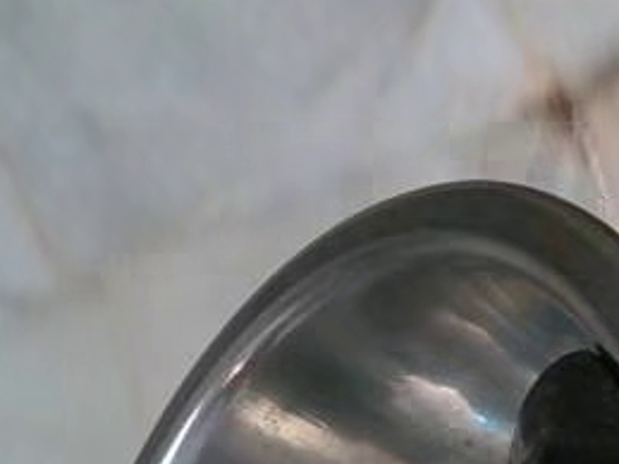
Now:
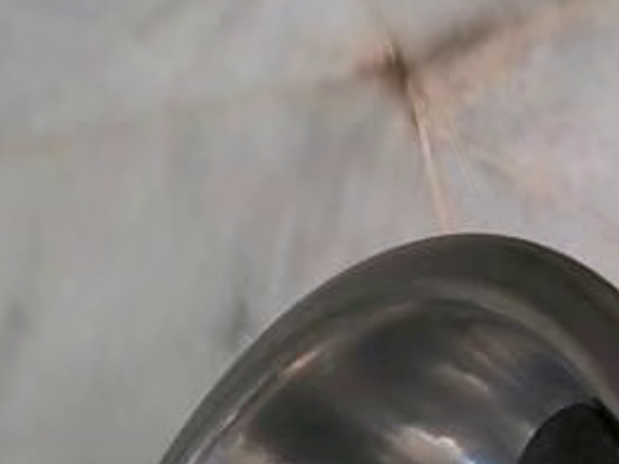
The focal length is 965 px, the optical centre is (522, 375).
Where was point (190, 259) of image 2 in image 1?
hidden
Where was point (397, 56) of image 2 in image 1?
[559, 93]
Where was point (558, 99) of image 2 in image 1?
out of view
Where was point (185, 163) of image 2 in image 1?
hidden
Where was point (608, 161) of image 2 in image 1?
out of view
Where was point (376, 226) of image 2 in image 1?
hidden
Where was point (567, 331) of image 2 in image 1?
on the gripper
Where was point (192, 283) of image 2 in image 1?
hidden
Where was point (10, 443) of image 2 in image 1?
out of view
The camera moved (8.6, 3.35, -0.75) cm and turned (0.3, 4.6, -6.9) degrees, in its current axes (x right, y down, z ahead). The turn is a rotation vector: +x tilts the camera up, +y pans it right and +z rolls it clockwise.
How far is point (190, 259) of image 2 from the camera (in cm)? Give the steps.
Match in image 1: hidden, so can't triangulate
Depth by eye ≈ 69.1 cm
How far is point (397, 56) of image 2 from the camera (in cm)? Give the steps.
Match in image 1: (559, 93)
Lens distortion: small
Without the rotation = (559, 93) rotated by (-0.3, -4.6, 6.9) degrees = (515, 101)
Shift in x = 515 − 397 = 118 px
Pixels from centre = 515 − 522 = -7 px
Depth = (focal length × move right − pixels from centre × move ahead) / shift = (965 × 8.6 − (-7) × (-0.75)) / 118 = (8299 − 5.25) / 118 = 8293.75 / 118 = 70.3 cm
